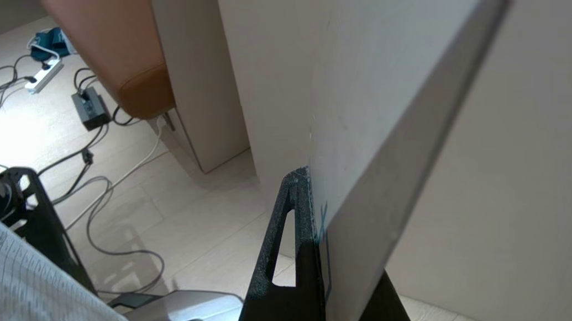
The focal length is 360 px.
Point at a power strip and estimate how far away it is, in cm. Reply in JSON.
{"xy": [45, 75], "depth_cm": 173.2}
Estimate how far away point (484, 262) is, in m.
0.674
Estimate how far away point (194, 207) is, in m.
1.221
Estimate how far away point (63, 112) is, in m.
1.586
